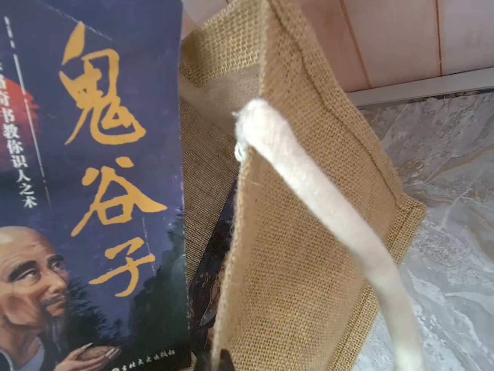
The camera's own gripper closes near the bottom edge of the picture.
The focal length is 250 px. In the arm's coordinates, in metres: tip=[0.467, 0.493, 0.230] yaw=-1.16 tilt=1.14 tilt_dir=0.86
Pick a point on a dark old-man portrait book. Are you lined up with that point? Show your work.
Dark old-man portrait book: at (23, 194)
Where the gripper would land if lowered vertically: (378, 369)
Error right in the picture ≈ -0.036 m
Error up in the picture ≈ 0.054 m
Picture right, in the arm's axes = (cos(yaw), sin(yaw)) = (cos(-1.16), sin(-1.16)) = (0.399, -0.917)
Picture up, in the arm's axes = (-sin(yaw), cos(yaw)) = (0.917, 0.399)
Move = error right · picture right + error up · picture up = -0.036 · (0.399, -0.917) + 0.054 · (0.917, 0.399) = (0.035, 0.055) m
Target = tip + move = (0.467, 0.493) + (0.035, 0.055) = (0.502, 0.548) m
Length of the move = √(0.035² + 0.055²) = 0.065 m
Lined up (within 0.02 m)? 0.065 ≥ 0.02, so no
